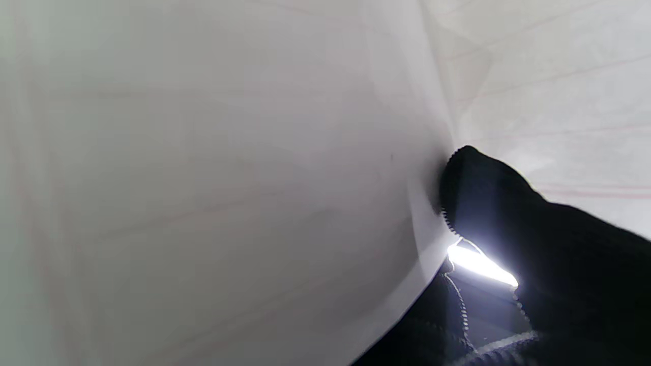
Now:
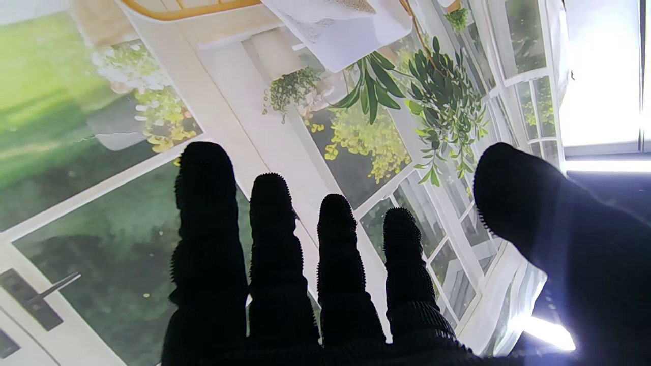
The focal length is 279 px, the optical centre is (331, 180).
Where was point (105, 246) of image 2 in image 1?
out of view
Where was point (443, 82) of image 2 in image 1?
out of view
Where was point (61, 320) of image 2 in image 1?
out of view
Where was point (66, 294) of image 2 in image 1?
out of view
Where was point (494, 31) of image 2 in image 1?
out of view
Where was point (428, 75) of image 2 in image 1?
out of view
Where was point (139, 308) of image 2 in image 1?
out of view
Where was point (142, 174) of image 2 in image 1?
out of view
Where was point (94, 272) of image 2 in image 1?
out of view
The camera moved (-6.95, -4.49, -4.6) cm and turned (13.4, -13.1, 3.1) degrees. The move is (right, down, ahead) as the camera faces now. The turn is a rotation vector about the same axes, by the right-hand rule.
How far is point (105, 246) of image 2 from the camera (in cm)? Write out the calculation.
Match in image 1: out of view, so can't triangulate
Estimated depth ≈ 30.3 cm
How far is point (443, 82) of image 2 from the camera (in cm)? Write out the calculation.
Match in image 1: out of view, so can't triangulate
Estimated depth ≈ 66.3 cm
